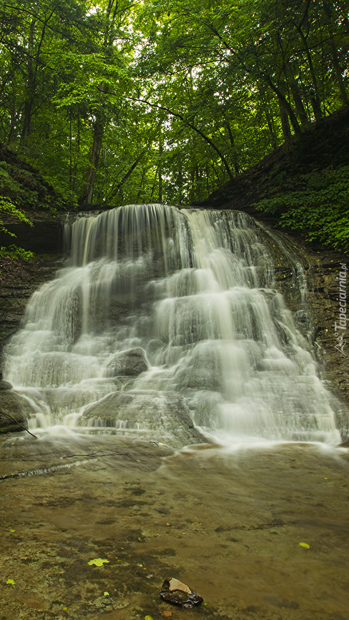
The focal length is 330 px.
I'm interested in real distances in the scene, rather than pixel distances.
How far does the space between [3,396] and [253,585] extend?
18.0 ft

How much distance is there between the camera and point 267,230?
36.8ft

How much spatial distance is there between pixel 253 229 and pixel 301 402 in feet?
22.0

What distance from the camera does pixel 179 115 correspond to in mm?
14695

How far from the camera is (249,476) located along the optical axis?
3.71 meters

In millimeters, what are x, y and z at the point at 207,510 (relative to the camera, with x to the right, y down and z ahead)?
(278, 1689, 2773)

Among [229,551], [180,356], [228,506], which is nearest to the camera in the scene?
[229,551]

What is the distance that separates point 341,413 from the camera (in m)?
5.67

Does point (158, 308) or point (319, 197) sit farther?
point (319, 197)

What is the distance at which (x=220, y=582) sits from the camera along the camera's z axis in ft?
5.84

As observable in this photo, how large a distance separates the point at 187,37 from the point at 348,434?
559 inches

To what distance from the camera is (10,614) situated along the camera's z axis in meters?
1.43

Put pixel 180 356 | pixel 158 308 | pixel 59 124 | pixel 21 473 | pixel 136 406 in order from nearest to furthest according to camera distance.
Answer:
1. pixel 21 473
2. pixel 136 406
3. pixel 180 356
4. pixel 158 308
5. pixel 59 124

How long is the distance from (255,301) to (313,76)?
342 inches

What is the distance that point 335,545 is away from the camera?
225 centimetres

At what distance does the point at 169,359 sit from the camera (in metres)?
7.67

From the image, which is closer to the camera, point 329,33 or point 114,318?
point 114,318

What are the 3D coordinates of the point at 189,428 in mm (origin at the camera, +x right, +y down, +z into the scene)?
(242, 1958, 5441)

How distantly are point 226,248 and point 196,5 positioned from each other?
9601mm

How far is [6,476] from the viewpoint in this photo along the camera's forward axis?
3.34 metres

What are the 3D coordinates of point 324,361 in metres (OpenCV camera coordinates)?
(3.22, 1.10, 7.07)

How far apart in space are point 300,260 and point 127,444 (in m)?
7.44
